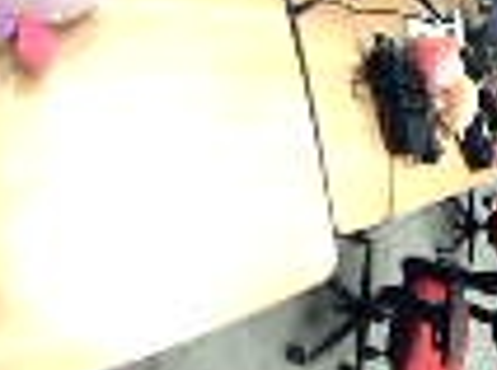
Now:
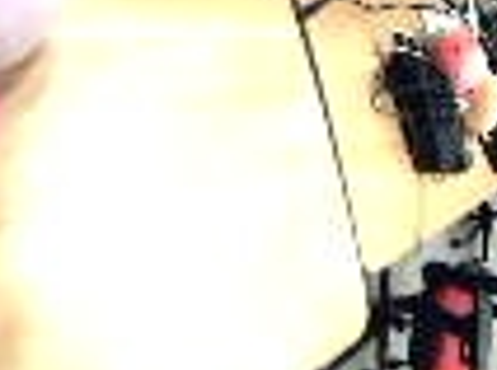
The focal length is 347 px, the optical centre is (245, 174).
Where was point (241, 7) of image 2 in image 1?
[244, 0]
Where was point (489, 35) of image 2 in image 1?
[476, 47]
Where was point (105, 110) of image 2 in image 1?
[135, 63]
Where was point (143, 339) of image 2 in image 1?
[148, 240]
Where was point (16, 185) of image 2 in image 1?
[65, 108]
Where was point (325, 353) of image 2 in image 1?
[293, 287]
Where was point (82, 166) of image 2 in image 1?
[115, 101]
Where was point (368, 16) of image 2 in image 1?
[355, 18]
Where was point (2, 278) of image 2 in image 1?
[46, 176]
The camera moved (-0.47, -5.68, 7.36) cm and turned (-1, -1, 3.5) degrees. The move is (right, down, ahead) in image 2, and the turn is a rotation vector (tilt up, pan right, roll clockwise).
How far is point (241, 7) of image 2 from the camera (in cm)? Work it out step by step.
In image 1: (244, 0)
Lens distortion: too large to triangulate
Depth by eye ≈ 31.4 cm
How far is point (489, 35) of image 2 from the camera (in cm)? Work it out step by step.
In image 1: (476, 47)
Lens distortion: too large to triangulate
Depth by eye ≈ 89.7 cm
